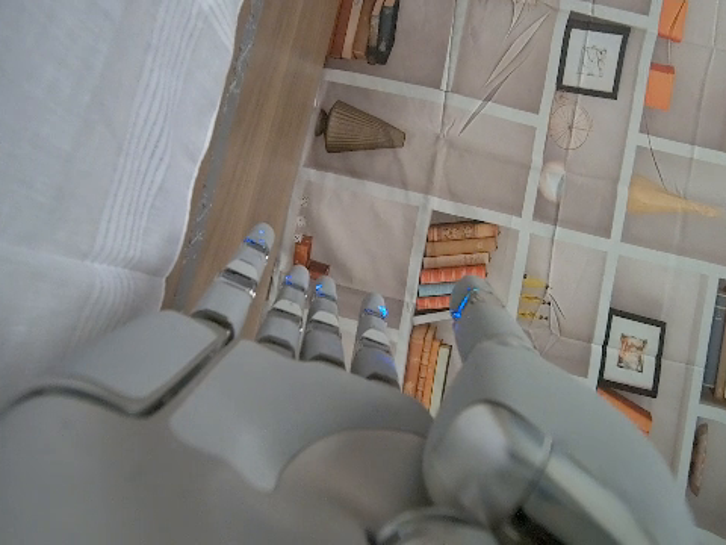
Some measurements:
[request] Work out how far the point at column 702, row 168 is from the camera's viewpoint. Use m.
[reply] 0.551 m.
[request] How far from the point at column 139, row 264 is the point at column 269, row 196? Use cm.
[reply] 23.4 cm.
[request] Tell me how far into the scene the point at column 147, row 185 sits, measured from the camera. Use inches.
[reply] 5.7 in.
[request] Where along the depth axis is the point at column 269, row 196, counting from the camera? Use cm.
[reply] 37.2 cm.
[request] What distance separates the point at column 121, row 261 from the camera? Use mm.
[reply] 139 mm.
